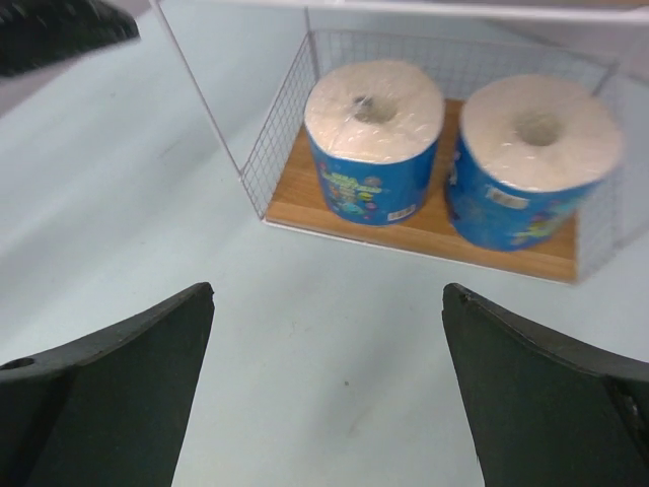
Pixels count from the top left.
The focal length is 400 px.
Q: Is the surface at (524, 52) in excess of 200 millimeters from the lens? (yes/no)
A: yes
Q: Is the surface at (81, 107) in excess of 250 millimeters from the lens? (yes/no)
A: yes
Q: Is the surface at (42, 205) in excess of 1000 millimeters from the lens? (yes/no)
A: no
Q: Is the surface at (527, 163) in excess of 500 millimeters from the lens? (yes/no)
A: no
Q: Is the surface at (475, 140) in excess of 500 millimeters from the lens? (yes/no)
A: no
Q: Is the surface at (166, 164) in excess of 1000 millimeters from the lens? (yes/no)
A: no
